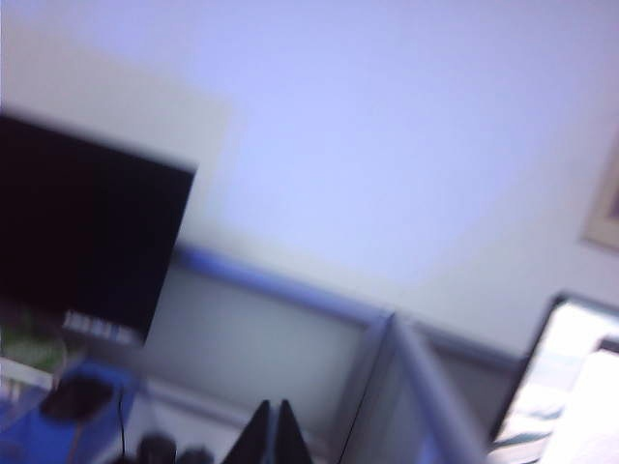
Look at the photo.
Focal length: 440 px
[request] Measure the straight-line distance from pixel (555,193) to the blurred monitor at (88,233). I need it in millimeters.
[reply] about 825 millimeters
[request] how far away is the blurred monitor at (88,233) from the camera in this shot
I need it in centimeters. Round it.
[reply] about 73 centimeters
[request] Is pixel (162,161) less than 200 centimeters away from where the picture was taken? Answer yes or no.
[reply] yes
